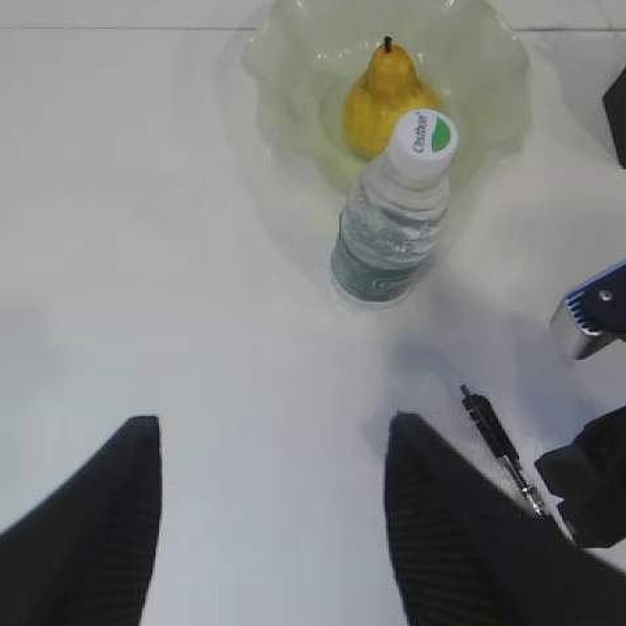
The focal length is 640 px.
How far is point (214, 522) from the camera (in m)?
0.409
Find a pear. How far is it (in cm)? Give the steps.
Position in the image: (380, 103)
Edges: (343, 124), (415, 70)
Size in the image = √((415 − 343)² + (124 − 70)²) = 90 px
Real size ≈ 6.6 cm
Distance = focal length × real size / size in the image = 640 × 6.6 / 90 = 46.9 cm
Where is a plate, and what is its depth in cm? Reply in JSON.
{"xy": [288, 67], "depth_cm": 52.2}
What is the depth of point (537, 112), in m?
0.536
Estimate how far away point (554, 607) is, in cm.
6.3
